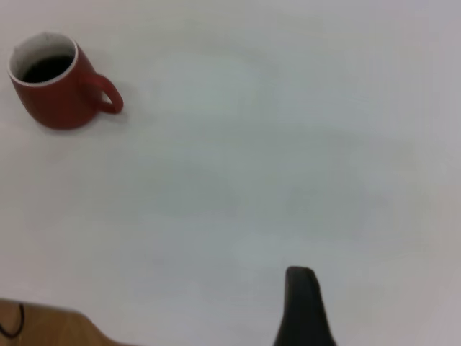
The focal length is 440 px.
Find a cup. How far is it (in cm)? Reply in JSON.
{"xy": [60, 88], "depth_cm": 50.4}
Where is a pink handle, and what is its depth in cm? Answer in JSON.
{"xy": [98, 81], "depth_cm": 51.9}
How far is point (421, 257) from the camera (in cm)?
49.2
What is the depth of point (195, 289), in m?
0.474
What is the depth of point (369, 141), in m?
0.564
